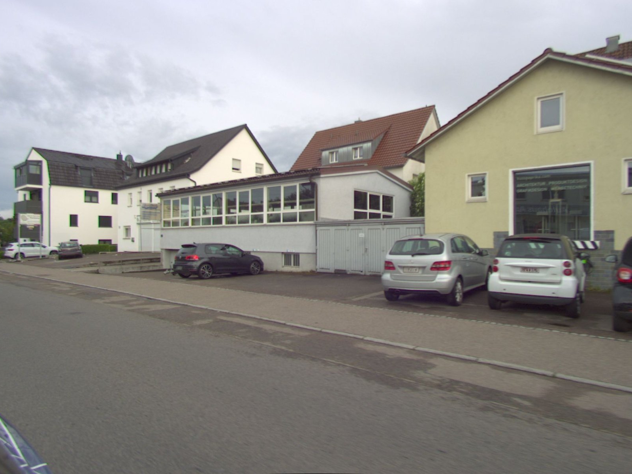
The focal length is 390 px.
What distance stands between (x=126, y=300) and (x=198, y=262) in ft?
13.7

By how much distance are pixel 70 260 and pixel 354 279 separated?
29.8m

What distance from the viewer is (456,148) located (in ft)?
42.1

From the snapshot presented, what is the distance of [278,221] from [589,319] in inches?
552

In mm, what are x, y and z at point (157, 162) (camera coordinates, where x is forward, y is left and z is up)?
(39850, 15959, 7317)

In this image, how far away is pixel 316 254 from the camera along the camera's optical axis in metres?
17.0

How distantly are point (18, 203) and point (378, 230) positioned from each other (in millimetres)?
55195

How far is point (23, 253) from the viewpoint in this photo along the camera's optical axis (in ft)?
117

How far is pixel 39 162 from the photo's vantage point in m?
46.2

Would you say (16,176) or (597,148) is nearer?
(597,148)

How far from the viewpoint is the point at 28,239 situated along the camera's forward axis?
4410 cm

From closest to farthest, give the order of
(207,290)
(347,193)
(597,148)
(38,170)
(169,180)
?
(597,148) < (207,290) < (347,193) < (169,180) < (38,170)

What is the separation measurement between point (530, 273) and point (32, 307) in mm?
11852

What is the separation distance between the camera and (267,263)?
19.5m

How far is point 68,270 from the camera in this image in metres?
24.9

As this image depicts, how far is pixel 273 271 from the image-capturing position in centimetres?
1917

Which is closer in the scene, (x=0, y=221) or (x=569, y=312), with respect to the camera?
(x=569, y=312)

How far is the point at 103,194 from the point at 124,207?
317 inches

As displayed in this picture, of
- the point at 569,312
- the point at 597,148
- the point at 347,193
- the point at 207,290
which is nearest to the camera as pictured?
the point at 569,312

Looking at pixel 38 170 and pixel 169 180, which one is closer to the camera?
pixel 169 180

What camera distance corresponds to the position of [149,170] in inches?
1612

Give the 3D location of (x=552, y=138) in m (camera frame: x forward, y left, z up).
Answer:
(11.05, -6.67, 2.70)

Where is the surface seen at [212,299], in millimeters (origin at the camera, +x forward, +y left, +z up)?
(11386, 2979, -1748)
